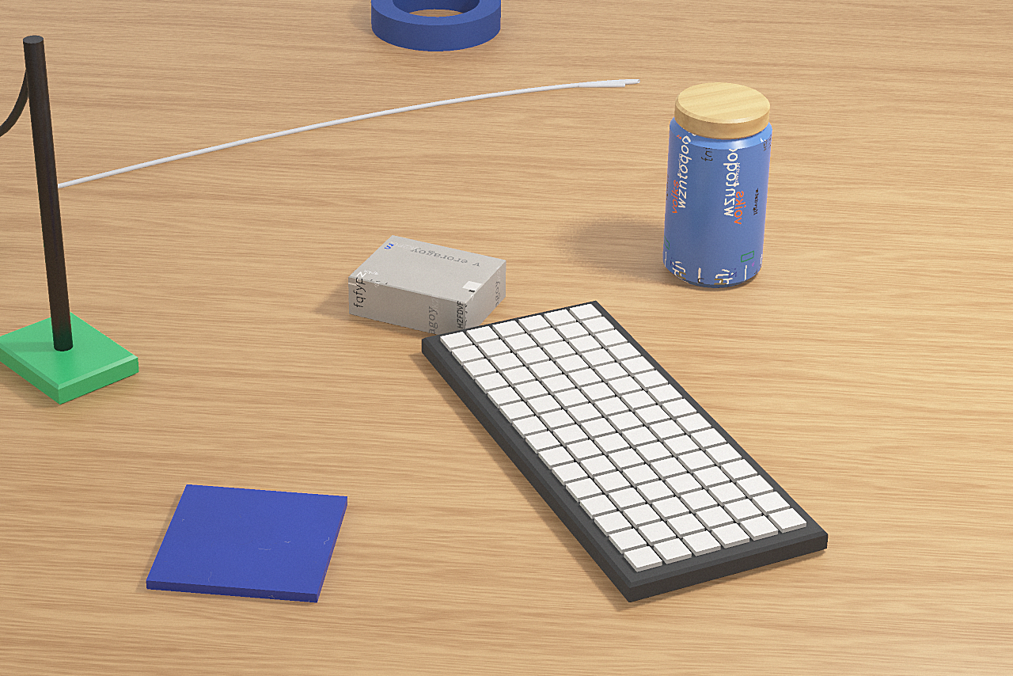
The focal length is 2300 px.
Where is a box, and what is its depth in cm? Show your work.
Pixel: (426, 286)
Edges: (353, 271), (499, 303)
Size in the image = sqrt((499 - 353)^2 + (303 - 271)^2) = 149 px
Real size: about 10.2 cm
Depth = focal length * real size / size in the image = 2300 * 10.2 / 149 = 157.4 cm
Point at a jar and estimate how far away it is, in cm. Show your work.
Pixel: (717, 184)
Edges: (709, 286), (724, 82)
Size in the image = sqrt((724 - 709)^2 + (286 - 82)^2) = 205 px
Real size: about 14.2 cm
Depth = focal length * real size / size in the image = 2300 * 14.2 / 205 = 159.3 cm
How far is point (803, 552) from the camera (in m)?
1.337
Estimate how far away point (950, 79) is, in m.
1.933
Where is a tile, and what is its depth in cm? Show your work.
Pixel: (248, 543)
Edges: (164, 536), (333, 549)
Size in the image = sqrt((333 - 164)^2 + (549 - 536)^2) = 169 px
Real size: about 9.9 cm
Depth = focal length * real size / size in the image = 2300 * 9.9 / 169 = 134.7 cm
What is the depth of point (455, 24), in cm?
196.2
